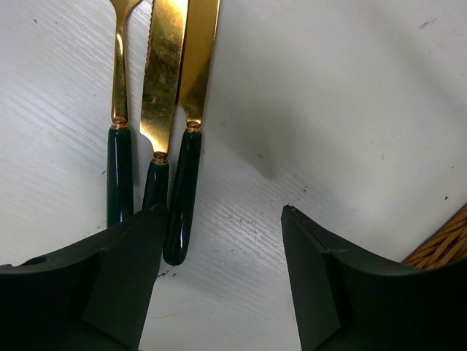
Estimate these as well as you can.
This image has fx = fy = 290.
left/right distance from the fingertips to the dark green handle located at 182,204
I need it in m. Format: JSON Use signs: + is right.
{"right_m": -0.021}
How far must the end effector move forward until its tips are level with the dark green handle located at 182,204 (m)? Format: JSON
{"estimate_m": 0.005}
